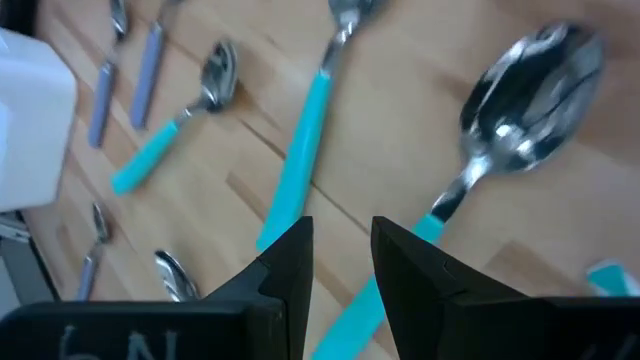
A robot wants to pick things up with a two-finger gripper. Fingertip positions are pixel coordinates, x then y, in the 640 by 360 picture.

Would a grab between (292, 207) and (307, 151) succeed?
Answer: No

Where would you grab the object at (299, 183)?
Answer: [[283, 143], [333, 168]]

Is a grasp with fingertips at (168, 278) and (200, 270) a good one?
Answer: Yes

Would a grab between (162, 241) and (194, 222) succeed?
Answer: No

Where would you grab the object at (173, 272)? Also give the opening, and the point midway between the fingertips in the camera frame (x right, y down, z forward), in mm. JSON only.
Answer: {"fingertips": [[168, 232], [189, 311]], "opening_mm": 65, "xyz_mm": [-111, 76, 260]}

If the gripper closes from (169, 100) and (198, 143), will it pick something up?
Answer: Yes

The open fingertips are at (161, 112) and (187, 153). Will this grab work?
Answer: Yes

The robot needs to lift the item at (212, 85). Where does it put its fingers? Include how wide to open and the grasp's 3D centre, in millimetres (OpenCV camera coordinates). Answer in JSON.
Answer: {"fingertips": [[166, 116], [181, 151]], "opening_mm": 34, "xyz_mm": [-114, -35, 258]}

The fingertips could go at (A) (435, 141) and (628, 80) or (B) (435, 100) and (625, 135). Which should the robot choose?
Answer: B

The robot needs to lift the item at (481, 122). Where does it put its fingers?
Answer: [[442, 92], [612, 141]]

